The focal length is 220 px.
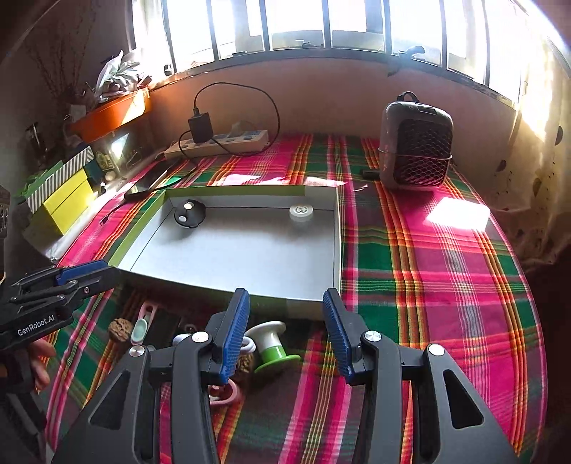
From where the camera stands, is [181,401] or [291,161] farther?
[291,161]

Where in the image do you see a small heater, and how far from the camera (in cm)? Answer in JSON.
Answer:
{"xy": [415, 150], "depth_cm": 23.8}

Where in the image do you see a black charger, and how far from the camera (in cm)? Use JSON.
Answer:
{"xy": [201, 128], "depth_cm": 43.3}

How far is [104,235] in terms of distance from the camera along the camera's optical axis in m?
0.289

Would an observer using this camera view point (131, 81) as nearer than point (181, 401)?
No

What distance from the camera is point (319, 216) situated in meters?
0.260

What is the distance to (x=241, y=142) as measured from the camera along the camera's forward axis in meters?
0.421

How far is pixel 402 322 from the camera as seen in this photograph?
161 millimetres

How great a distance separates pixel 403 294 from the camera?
17.8 centimetres

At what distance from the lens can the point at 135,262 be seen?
234mm

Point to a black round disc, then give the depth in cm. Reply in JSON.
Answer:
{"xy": [188, 212], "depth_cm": 26.5}

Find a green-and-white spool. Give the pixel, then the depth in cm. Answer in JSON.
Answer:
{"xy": [272, 346], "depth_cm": 13.5}

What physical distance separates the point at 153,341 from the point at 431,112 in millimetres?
399

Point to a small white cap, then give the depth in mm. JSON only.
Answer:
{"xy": [302, 211], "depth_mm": 243}

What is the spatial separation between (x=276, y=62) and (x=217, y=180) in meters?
0.323

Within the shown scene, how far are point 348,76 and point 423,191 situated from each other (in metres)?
0.307

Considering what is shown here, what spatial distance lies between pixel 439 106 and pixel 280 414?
617mm

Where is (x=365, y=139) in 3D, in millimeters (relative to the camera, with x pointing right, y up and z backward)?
(194, 238, -458)

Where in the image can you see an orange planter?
(114, 112)

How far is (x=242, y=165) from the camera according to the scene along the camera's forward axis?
1.258 ft

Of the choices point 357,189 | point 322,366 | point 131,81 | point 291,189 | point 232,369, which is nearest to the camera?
point 232,369

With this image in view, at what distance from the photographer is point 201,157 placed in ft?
1.492

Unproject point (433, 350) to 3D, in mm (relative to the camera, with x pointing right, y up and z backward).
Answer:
(57, -43, -62)
